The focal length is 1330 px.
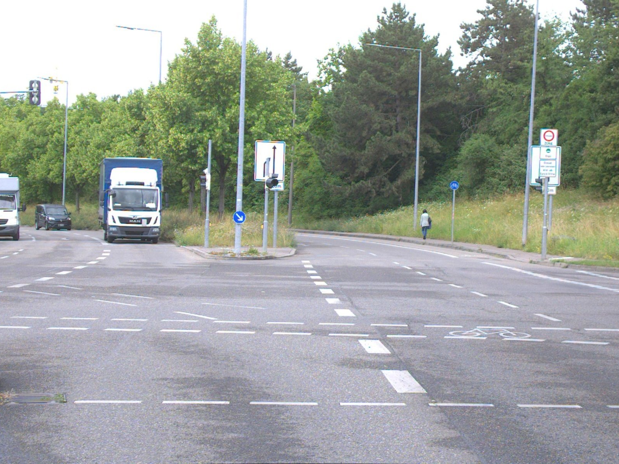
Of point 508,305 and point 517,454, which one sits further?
point 508,305

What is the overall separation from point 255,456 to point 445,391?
10.4 ft

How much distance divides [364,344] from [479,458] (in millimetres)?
6817

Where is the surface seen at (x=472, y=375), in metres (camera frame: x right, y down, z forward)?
(1.50, 1.32, 12.24)

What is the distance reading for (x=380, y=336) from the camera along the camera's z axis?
16120mm

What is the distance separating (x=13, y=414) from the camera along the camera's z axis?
976 cm

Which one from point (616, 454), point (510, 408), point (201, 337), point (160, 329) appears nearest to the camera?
point (616, 454)

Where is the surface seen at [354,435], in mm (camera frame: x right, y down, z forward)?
(304, 1360, 8922)

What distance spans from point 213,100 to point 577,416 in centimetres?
5361

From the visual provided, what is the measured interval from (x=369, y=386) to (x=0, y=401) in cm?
317

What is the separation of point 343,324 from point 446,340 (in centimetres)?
241

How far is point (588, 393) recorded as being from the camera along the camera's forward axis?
11273mm

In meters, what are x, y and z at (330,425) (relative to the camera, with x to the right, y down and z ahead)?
(0.15, 1.36, 9.36)

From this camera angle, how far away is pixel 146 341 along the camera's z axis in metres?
14.9

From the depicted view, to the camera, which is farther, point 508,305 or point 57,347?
point 508,305

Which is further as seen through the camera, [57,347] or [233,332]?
[233,332]

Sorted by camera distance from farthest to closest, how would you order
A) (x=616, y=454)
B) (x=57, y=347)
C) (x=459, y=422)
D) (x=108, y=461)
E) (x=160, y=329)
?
(x=160, y=329) > (x=57, y=347) > (x=459, y=422) > (x=616, y=454) > (x=108, y=461)

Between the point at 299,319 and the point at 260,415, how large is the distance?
28.9 ft

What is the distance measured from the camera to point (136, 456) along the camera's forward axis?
821 centimetres

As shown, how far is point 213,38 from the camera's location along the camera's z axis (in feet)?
206

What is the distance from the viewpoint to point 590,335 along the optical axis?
16.9 meters

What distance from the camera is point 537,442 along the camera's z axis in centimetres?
885

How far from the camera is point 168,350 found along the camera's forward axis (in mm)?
14102
